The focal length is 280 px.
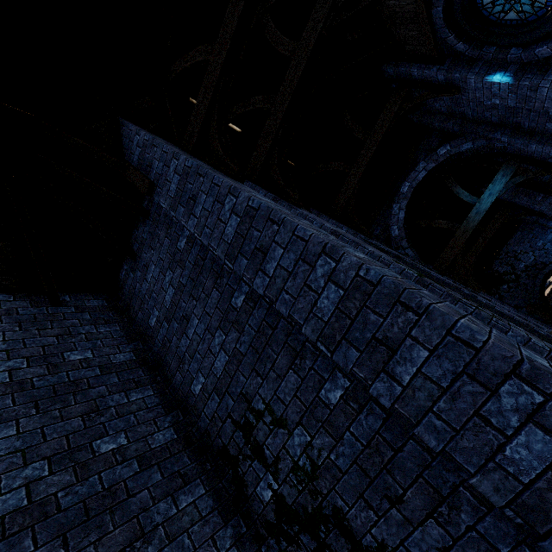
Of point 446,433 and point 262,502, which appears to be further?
point 262,502

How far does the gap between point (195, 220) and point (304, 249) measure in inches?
70.8

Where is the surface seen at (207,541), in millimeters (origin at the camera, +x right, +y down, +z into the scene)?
(-723, 2798, 2912)

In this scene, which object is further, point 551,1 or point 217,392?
point 551,1

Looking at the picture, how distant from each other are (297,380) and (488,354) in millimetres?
1705

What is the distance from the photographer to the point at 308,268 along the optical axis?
8.25ft

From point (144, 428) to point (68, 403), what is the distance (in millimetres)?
991

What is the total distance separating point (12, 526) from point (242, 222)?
344 cm

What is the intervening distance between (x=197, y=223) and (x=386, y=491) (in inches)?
134

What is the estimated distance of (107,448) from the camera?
3252 mm

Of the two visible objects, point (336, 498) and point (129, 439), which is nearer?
point (336, 498)

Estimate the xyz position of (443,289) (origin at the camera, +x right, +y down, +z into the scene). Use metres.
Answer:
(2.21, 0.18, 3.64)

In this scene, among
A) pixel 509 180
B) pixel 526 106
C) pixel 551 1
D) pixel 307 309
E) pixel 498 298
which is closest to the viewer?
pixel 307 309

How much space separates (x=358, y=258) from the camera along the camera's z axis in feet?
7.73

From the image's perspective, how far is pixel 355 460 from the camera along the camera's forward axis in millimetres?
2443

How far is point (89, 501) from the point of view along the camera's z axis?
2768mm

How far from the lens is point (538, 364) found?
1.67 metres

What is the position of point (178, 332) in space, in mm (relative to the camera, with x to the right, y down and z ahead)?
(-1517, 876, 4277)

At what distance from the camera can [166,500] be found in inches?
121

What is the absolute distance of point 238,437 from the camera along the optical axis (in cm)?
335

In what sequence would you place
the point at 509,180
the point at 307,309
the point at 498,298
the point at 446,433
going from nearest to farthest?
the point at 446,433 < the point at 307,309 < the point at 509,180 < the point at 498,298

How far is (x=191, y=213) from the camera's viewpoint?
371 centimetres

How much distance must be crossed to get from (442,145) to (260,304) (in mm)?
10113
